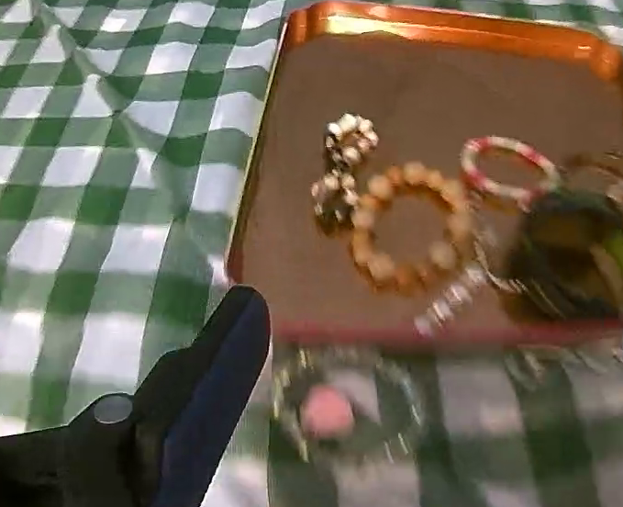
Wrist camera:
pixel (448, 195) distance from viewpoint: 28.9 cm
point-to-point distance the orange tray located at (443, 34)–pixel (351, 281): 21.8 cm
